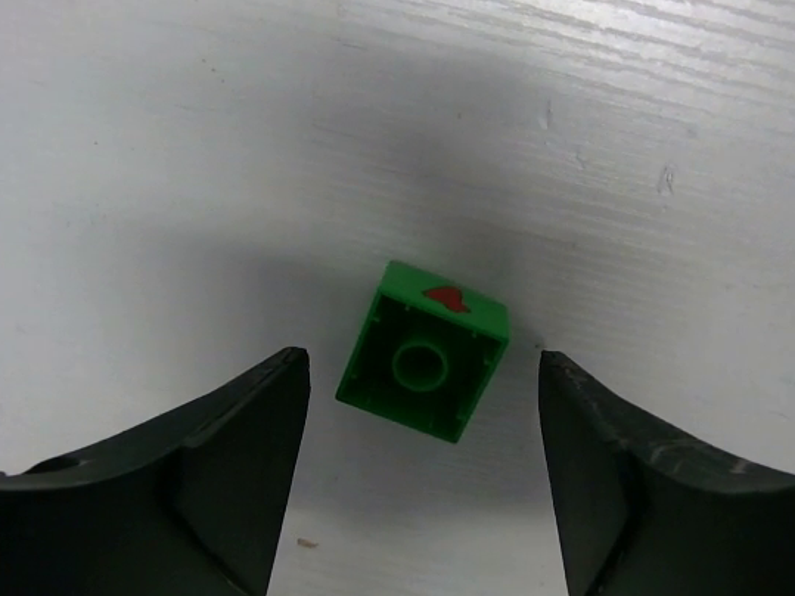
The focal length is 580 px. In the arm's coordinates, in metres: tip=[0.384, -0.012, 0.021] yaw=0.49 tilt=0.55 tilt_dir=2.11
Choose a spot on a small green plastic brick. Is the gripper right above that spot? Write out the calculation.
Small green plastic brick: pixel (431, 344)
Where the gripper would land: (421, 362)
Error right in the image ≈ 0.003 m
Error up in the image ≈ 0.012 m
Image right, in the arm's axes = (cos(yaw), sin(yaw)) = (cos(0.49), sin(0.49)) = (0.882, 0.471)
Image up, in the arm's axes = (-sin(yaw), cos(yaw)) = (-0.471, 0.882)
Move = error right × image right + error up × image up = 0.003 × (0.882, 0.471) + 0.012 × (-0.471, 0.882) = (-0.003, 0.012) m
New position = tip + move = (0.384, -0.012) + (-0.003, 0.012) = (0.381, 0.000) m
Length of the move = √((-0.003)² + 0.012²) = 0.012 m
Lined up (within 0.02 m)? 0.012 < 0.02, so yes
